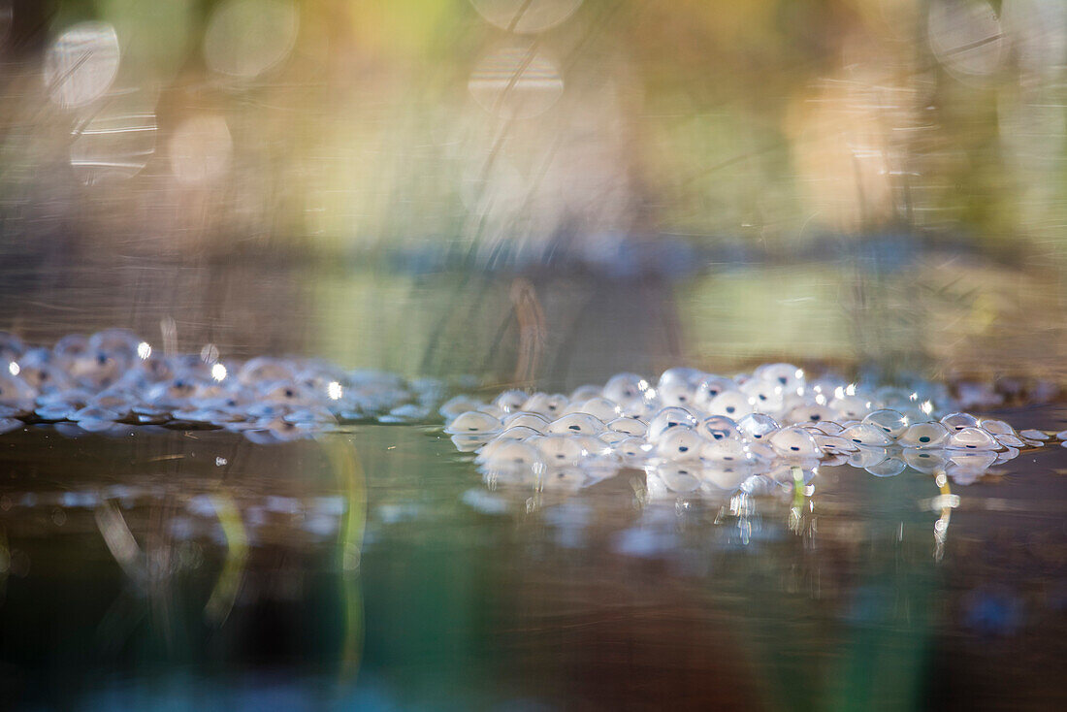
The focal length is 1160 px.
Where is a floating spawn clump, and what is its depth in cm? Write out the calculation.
Pixel: (727, 432)
Opposite edges: (445, 427), (1047, 436)
Size in the image = √((1047 − 445)² + (436 − 427)²) = 602 px
Physical size ≈ 12.0 cm
Depth = focal length × physical size ÷ size in the image = 1160 × 12.0 ÷ 602 = 23.1 cm
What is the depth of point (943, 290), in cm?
26.6
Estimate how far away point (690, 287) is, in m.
0.271
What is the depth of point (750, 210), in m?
0.271
